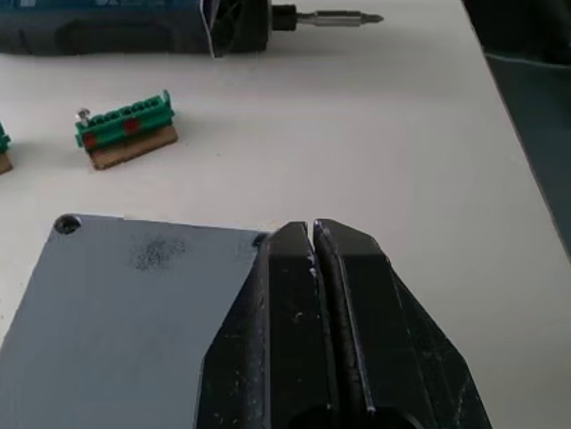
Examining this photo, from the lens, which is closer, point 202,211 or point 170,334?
point 170,334

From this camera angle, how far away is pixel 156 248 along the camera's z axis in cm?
16.7

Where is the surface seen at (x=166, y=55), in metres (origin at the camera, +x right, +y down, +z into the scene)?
(-0.069, -0.093, 0.313)

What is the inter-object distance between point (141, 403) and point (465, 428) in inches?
3.84

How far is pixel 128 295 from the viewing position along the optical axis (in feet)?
0.51

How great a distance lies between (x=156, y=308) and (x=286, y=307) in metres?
0.09

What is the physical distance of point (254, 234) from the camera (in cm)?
17.2

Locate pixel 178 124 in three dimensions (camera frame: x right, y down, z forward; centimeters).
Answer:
(-5.5, -4.6, 28.0)

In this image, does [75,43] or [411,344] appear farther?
[75,43]

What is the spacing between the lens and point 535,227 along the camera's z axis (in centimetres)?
25.5

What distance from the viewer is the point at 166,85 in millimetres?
298

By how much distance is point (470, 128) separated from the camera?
29.3 cm

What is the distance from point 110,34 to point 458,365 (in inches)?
11.06

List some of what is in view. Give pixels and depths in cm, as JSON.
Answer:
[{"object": "lid", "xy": [112, 351], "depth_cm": 14.6}]

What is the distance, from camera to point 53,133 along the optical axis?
0.893 feet

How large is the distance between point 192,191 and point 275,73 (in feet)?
0.31

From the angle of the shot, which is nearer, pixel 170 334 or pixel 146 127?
pixel 170 334

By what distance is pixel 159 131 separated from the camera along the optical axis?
271 millimetres
